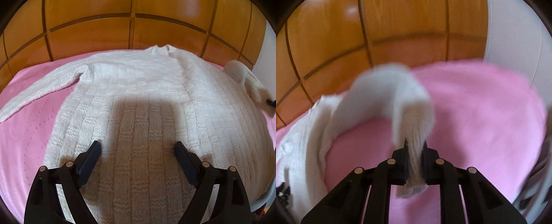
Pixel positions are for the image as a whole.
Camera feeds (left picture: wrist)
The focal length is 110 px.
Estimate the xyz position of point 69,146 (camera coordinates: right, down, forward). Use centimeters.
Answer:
(-8.2, 3.7, 10.4)

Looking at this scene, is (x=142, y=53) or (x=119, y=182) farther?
(x=142, y=53)

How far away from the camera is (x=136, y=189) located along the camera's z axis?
0.087 meters

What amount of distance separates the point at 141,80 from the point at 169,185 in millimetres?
179

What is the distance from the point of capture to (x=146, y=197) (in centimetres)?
8.3

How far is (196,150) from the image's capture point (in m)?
0.112

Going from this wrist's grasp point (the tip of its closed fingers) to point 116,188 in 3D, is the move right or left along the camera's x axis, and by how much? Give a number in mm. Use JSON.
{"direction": "left", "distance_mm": 22}

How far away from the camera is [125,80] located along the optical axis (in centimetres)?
19.4

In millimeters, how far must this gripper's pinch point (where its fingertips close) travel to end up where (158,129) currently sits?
30

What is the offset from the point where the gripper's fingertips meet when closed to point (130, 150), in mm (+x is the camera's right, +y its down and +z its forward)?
(-9, 5, -17)

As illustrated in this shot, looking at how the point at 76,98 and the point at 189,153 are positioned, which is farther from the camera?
the point at 76,98

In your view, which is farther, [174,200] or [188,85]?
[188,85]

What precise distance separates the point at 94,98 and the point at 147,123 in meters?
0.092

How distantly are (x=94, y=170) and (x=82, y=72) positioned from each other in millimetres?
186

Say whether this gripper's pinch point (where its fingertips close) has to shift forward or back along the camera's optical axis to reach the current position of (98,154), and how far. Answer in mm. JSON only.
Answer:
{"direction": "back", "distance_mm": 27}

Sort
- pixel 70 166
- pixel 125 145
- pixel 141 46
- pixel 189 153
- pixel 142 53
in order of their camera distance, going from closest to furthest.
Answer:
1. pixel 70 166
2. pixel 189 153
3. pixel 125 145
4. pixel 142 53
5. pixel 141 46

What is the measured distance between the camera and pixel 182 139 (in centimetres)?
12.4

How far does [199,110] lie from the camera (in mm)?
148

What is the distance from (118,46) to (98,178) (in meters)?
0.454

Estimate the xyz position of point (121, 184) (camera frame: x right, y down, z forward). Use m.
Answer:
(-0.017, 0.070, 0.090)

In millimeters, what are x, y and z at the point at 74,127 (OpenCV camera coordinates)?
(-84, 17, 120)

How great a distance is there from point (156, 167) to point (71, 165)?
0.084 m

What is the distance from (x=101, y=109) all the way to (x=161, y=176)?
0.380 feet

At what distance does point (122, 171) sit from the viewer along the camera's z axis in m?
0.099

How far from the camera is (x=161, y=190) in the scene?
0.288 feet

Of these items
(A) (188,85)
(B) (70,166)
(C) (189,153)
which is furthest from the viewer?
(A) (188,85)

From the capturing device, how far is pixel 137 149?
11.5cm
